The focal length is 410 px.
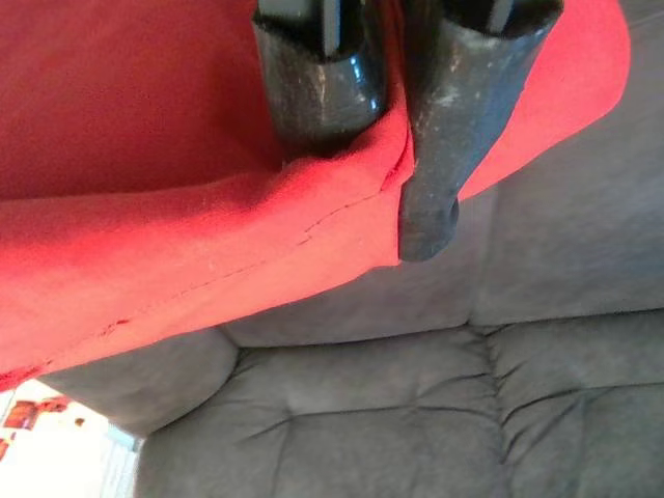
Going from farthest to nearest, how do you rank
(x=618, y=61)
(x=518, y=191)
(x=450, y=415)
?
(x=450, y=415)
(x=518, y=191)
(x=618, y=61)

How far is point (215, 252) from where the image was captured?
60mm

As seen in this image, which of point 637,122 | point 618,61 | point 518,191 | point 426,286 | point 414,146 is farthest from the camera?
point 426,286

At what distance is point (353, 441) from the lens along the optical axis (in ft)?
2.430

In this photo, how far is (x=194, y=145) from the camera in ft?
0.258

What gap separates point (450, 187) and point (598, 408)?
81.1 centimetres

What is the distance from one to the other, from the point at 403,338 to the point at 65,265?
2.529 ft

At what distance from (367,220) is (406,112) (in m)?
0.020

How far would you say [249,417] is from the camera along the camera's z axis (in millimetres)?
784

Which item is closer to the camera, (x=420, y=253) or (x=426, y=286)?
(x=420, y=253)

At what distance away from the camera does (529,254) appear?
1.913ft

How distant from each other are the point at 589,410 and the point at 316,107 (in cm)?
83.2

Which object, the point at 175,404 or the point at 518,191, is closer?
the point at 518,191

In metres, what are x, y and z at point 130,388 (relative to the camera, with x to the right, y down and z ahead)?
(-0.342, 0.225, 0.681)

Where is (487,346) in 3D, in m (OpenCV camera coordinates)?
(0.298, 0.180, 0.796)

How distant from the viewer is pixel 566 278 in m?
0.629

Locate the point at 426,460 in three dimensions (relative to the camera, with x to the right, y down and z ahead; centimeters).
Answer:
(16.3, 36.3, 71.6)

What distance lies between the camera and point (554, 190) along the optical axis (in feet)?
1.609

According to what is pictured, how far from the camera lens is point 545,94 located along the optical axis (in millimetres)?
83

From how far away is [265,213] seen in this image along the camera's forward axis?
59 millimetres

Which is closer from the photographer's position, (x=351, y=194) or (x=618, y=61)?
(x=351, y=194)

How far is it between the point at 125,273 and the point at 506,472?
82.1cm

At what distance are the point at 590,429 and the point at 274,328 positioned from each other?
0.573m
